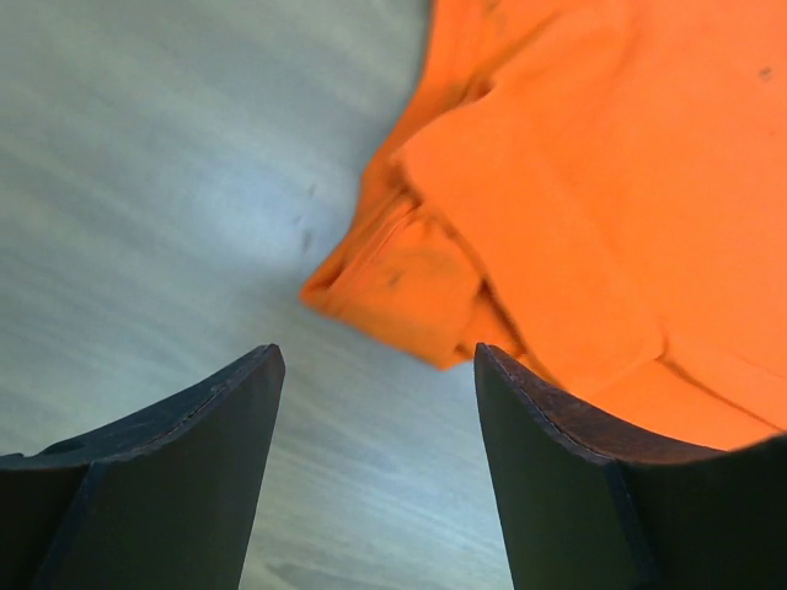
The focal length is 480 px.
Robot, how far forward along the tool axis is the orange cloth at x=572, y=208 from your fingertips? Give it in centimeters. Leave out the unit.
12.0
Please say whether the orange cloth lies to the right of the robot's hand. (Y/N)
Y.
